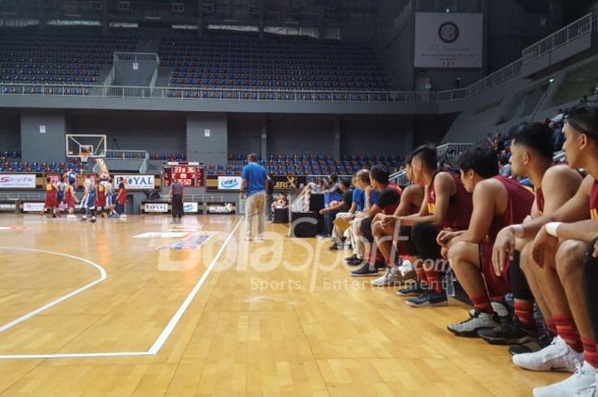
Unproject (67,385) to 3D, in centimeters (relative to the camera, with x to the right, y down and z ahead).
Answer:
(-101, 82, 214)

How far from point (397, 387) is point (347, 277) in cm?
310

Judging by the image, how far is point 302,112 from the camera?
80.2 ft

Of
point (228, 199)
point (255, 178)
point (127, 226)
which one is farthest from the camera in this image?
point (228, 199)

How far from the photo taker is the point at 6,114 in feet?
82.7

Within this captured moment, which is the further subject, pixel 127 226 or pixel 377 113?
pixel 377 113

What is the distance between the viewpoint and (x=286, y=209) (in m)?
15.7

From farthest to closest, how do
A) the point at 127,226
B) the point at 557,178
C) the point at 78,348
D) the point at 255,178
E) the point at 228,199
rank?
the point at 228,199
the point at 127,226
the point at 255,178
the point at 78,348
the point at 557,178

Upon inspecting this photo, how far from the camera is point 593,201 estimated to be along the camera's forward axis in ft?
6.26

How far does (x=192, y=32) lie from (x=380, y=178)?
2941 cm

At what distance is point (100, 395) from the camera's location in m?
2.03

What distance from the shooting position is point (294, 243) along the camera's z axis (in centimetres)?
912

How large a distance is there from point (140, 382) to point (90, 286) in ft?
8.95

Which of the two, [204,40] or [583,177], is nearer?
[583,177]

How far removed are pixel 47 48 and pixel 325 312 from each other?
3052 centimetres

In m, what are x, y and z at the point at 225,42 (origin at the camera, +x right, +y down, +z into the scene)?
(-4.64, -9.81, 30.73)

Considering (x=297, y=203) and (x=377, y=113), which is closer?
(x=297, y=203)

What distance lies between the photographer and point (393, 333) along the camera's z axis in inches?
119

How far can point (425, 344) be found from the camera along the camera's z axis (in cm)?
278

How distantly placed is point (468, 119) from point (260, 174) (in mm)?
16142

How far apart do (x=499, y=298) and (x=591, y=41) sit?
14.7 m

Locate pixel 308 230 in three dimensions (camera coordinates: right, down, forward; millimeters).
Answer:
(217, 698, 10805)

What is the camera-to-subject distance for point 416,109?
24281 millimetres
